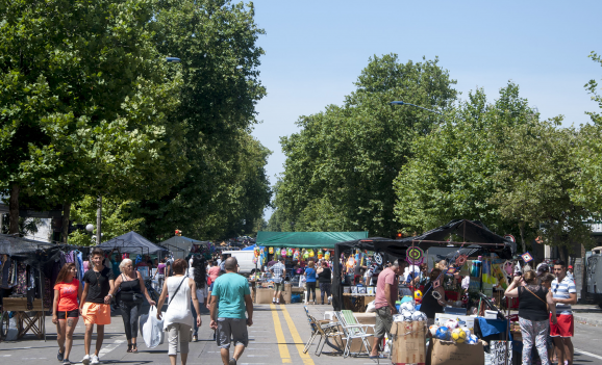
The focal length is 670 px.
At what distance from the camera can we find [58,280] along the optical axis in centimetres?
1107

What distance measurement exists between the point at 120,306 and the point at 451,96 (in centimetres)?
5825

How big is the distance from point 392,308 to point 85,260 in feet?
44.2

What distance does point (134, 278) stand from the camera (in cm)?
1198

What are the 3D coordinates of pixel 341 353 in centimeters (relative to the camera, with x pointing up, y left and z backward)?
(-325, -76, -1285)

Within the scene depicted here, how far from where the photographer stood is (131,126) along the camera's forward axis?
71.9 ft

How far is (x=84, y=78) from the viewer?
2091 centimetres

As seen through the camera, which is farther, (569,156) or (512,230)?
(512,230)

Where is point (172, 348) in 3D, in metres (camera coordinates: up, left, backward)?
(-2.33, 1.80, -9.40)

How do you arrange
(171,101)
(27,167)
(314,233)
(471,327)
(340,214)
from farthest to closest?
1. (340,214)
2. (314,233)
3. (171,101)
4. (27,167)
5. (471,327)

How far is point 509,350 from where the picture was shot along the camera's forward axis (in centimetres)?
1155

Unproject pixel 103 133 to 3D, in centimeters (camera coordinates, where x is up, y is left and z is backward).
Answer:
(146, 589, -2006)

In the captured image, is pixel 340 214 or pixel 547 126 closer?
pixel 547 126

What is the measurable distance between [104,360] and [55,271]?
7.02m

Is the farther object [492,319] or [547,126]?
[547,126]

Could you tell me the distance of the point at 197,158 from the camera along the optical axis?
36.8 meters

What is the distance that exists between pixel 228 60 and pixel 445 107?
1366 inches

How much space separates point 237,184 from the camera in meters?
75.4

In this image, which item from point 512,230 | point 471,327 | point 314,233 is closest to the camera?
point 471,327

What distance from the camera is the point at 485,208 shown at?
35840 mm

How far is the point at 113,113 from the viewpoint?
70.1ft

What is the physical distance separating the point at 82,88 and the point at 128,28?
2407mm

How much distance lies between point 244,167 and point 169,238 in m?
36.4
